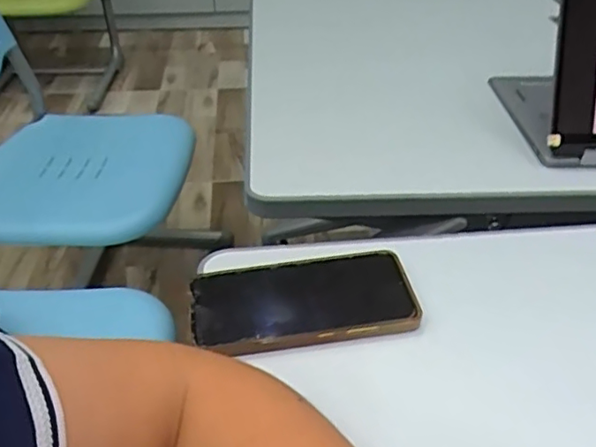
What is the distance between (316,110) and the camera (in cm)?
110.2

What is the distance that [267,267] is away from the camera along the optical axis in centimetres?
45.7

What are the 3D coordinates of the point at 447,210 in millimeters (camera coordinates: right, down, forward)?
(136, -12, 549)

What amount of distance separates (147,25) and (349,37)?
150.8 centimetres

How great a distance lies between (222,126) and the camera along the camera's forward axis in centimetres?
179.5

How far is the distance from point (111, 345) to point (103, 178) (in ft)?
2.962

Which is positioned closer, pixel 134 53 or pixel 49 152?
pixel 49 152

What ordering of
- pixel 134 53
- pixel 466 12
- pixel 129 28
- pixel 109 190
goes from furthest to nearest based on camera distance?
1. pixel 129 28
2. pixel 134 53
3. pixel 109 190
4. pixel 466 12

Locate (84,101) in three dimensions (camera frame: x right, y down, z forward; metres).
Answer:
(-0.690, -0.395, 1.920)

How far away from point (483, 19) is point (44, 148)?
0.817m

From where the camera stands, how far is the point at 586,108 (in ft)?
1.733

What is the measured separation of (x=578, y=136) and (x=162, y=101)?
152.1 cm

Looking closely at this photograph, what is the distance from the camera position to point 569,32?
503mm

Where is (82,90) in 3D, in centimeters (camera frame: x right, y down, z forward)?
(-70.3, -43.3, 193.8)

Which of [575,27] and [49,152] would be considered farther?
[49,152]

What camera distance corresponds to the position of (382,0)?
963mm

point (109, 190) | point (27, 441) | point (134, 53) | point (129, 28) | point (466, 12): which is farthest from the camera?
point (129, 28)

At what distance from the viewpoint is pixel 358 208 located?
0.537 meters

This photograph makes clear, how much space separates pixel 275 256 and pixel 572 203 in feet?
0.931

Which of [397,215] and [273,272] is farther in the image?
[397,215]

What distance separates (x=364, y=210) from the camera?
53.9cm

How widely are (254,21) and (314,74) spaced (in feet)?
0.725

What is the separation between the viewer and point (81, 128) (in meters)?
1.117
